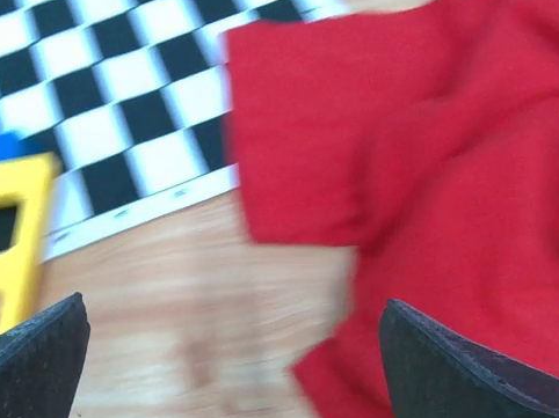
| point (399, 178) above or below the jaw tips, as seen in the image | above |
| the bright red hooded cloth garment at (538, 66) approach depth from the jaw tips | 17.8 centimeters |
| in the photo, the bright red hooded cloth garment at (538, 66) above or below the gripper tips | above |
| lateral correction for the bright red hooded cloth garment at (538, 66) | right |
